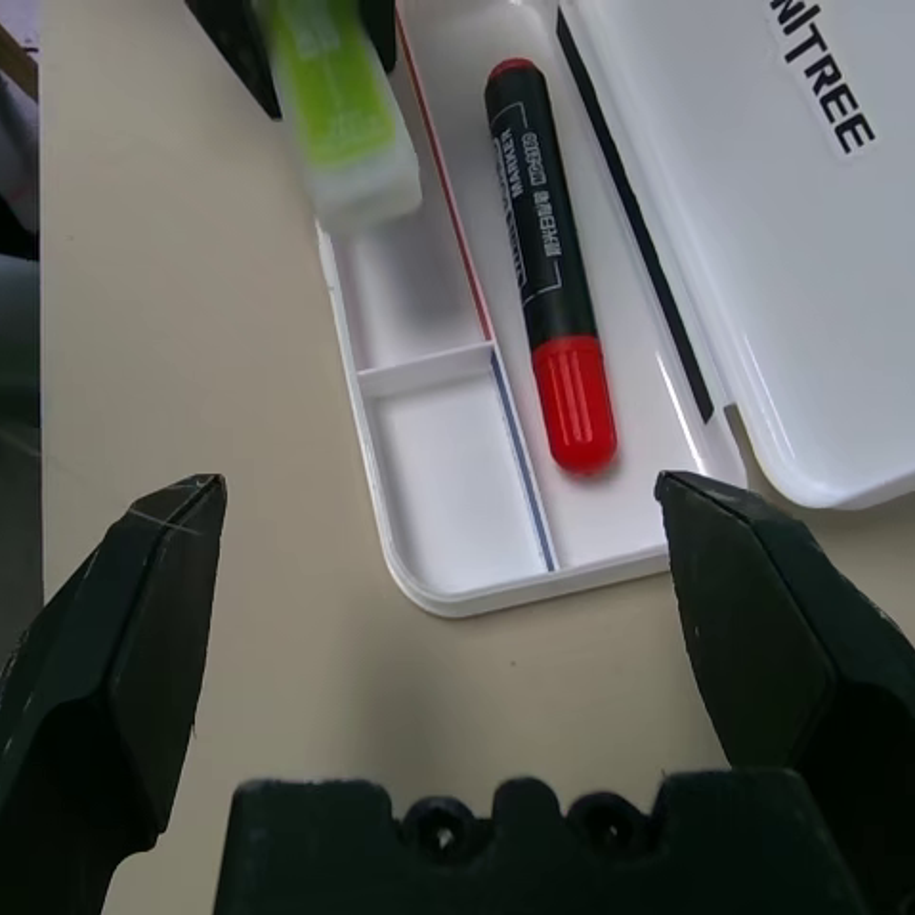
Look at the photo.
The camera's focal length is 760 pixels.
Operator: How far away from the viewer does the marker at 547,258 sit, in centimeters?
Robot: roughly 19.5 centimeters
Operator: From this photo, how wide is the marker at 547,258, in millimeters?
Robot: roughly 16 millimeters
